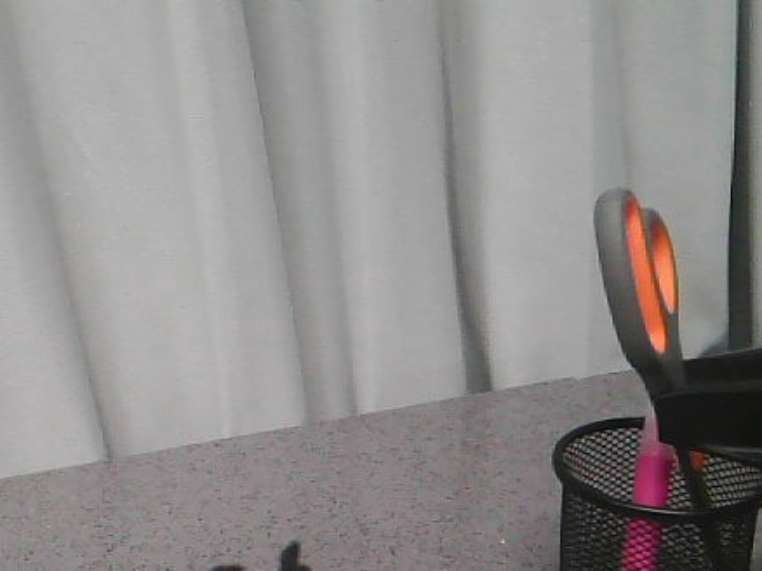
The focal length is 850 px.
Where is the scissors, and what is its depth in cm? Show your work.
Location: (632, 235)
Opposite edges: (626, 190), (658, 395)
Apparent span = sqrt((658 - 626)^2 + (395 - 190)^2) = 207 px
True span: about 8.0 cm
Distance from the camera = focal length * true span / apparent span = 850 * 8.0 / 207 = 32.9 cm
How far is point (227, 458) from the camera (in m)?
0.633
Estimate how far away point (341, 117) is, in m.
0.590
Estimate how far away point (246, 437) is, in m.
0.662
